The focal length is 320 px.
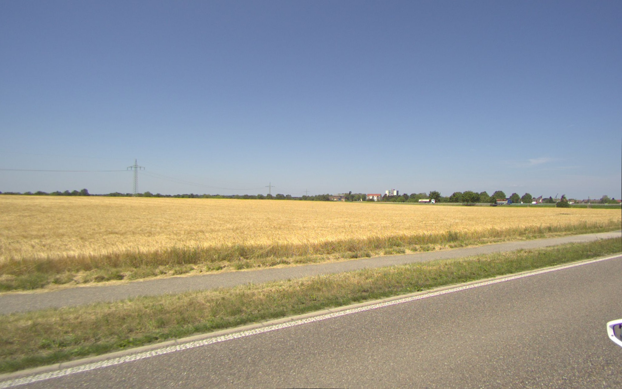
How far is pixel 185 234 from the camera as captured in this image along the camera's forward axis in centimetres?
1250

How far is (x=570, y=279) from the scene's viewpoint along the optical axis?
6077 mm

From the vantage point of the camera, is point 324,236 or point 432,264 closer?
point 432,264

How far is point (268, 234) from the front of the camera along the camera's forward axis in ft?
44.2

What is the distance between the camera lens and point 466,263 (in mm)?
7657

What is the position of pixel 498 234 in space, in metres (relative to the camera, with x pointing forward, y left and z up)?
(18.35, -10.65, -2.08)

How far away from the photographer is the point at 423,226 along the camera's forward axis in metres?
16.8

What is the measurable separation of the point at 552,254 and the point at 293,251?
27.0 feet

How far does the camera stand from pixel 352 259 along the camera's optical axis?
11.0 metres

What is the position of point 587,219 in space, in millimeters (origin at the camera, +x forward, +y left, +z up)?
(26441, -22723, -1836)

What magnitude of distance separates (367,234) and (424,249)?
246 cm

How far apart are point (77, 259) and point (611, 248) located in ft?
53.1

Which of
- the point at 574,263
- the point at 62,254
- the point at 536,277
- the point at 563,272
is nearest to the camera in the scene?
the point at 536,277

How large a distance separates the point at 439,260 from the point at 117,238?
10.3m

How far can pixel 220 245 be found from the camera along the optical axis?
11.0 metres

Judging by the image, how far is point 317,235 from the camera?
1307 centimetres

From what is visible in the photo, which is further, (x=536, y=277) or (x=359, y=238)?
(x=359, y=238)

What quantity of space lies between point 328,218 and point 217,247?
1715 cm

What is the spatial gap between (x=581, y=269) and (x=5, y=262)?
1384 cm

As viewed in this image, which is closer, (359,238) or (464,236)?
(359,238)

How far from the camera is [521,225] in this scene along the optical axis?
20.9 m

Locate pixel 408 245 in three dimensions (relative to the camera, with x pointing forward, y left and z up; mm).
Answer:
(13640, -4095, -2007)

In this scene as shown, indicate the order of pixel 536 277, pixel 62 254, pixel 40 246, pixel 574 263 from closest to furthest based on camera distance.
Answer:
pixel 536 277 < pixel 574 263 < pixel 62 254 < pixel 40 246
